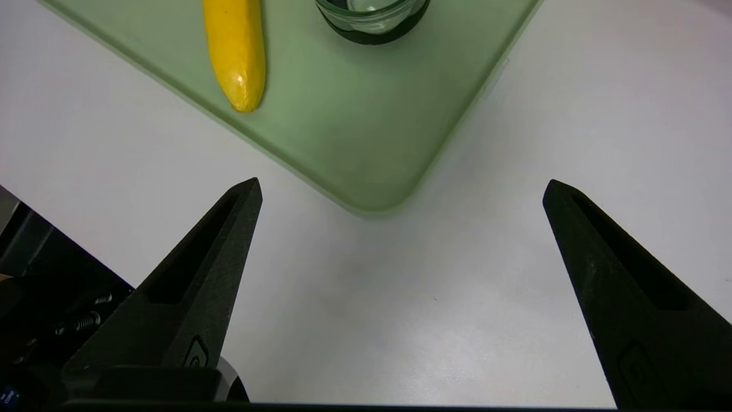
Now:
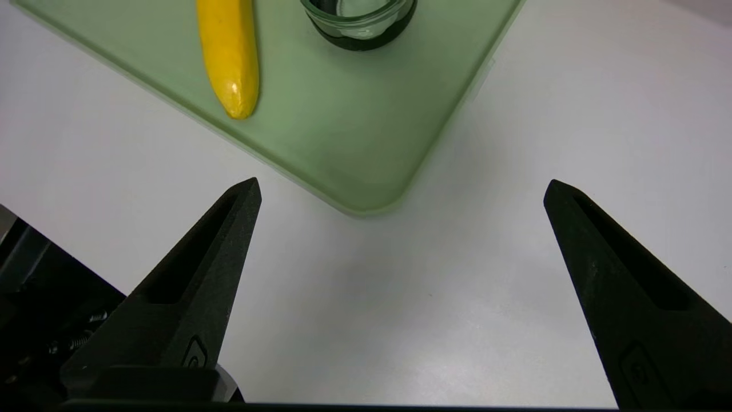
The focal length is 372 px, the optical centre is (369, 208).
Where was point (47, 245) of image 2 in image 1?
[50, 229]
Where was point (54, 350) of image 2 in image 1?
[60, 331]
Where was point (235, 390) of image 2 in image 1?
[235, 380]
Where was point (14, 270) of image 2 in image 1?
[20, 251]
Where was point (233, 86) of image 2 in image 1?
[239, 78]
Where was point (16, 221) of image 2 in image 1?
[19, 204]
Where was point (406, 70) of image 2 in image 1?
[417, 66]
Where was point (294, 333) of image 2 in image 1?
[296, 329]
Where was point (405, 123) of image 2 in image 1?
[414, 122]
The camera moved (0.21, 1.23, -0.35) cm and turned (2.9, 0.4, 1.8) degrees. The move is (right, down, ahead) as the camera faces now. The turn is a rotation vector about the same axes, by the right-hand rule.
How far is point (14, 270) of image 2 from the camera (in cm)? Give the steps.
Match in image 1: (20, 251)
Lens distortion: small
Without the rotation = (20, 251) rotated by (-2.9, -0.4, -1.8) degrees = (14, 282)
Shift in y = 282 − 270 = 12 px
Pixels from centre = 282 − 208 = 74 px
Depth = (focal length × move down − pixels from centre × move ahead) / shift = (372 × 1.23 − 74 × (-0.35)) / 12 = (457.56 − (-25.9)) / 12 = 483.46 / 12 = 40.3 cm
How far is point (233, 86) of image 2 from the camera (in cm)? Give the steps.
Match in image 1: (239, 78)
Lens distortion: small
Without the rotation = (239, 78) rotated by (-2.9, -0.4, -1.8) degrees = (234, 103)
Shift in y = 103 − 86 = 17 px
Pixels from centre = 103 − 208 = -105 px
Depth = (focal length × move down − pixels from centre × move ahead) / shift = (372 × 1.23 − (-105) × (-0.35)) / 17 = (457.56 − 36.75) / 17 = 420.81 / 17 = 24.8 cm
